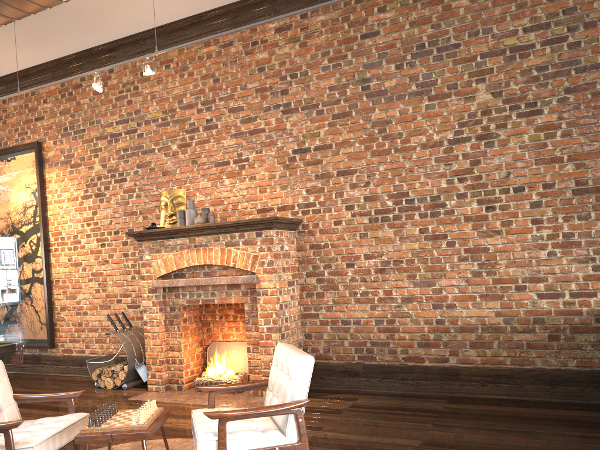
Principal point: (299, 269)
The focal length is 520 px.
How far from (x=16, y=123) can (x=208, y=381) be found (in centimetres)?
507

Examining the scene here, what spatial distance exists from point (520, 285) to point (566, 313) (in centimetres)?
47

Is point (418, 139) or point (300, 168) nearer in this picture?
point (418, 139)

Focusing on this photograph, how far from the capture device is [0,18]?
449 centimetres

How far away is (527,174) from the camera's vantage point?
4.82 metres

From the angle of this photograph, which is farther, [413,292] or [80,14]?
[80,14]

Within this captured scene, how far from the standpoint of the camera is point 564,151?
4.68 meters

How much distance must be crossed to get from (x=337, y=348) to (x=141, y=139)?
12.2 ft

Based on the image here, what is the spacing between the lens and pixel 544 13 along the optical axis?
4712 mm

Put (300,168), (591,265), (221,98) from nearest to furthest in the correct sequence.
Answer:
1. (591,265)
2. (300,168)
3. (221,98)

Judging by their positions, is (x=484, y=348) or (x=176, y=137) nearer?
(x=484, y=348)

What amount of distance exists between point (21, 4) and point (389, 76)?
3.39m

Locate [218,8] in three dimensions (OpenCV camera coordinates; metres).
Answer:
(-0.94, -2.99, 5.96)

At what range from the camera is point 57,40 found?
21.5 ft

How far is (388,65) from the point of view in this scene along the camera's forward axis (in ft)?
17.5

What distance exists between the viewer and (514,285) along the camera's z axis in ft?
16.1

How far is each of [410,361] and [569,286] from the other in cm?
166

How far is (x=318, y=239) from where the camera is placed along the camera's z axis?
574 cm

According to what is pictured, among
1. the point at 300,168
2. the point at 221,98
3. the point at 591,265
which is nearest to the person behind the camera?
the point at 591,265

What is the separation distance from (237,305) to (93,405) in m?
1.91

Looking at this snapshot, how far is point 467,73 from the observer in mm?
5011

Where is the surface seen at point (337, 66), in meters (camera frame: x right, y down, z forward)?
(0.41, -2.18, 5.57)

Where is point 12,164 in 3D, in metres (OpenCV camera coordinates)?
(-4.29, -1.56, 7.76)
